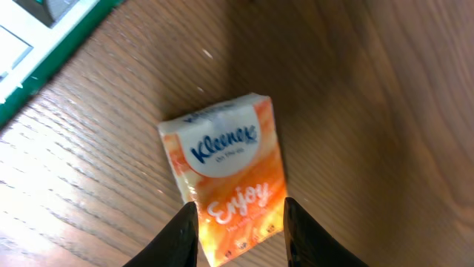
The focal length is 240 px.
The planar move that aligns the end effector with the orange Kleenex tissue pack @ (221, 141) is 0.6 centimetres to the left and 2.4 centimetres up.
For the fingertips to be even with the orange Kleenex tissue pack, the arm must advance 2.2 centimetres.
